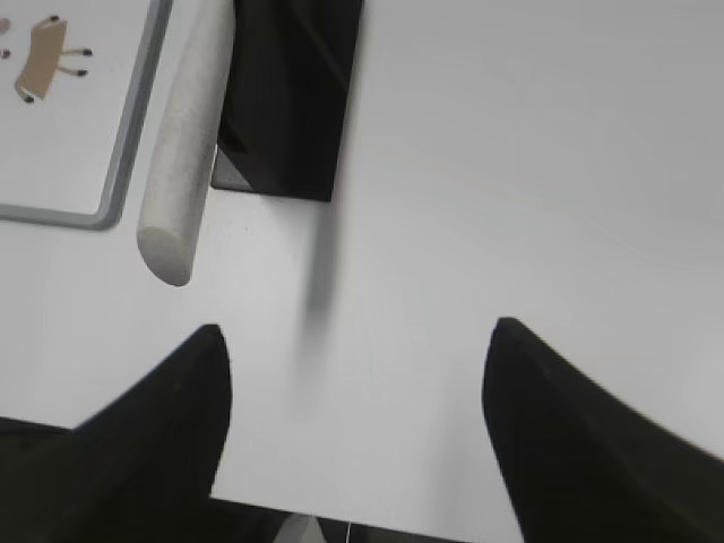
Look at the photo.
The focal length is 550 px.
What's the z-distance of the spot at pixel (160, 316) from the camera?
34 centimeters
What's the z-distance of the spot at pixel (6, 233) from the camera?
35 centimeters
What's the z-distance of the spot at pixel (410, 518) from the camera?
31 centimeters
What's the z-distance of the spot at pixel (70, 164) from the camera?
36 centimeters
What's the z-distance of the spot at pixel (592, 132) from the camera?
35 centimeters
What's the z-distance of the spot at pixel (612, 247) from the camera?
33 centimeters
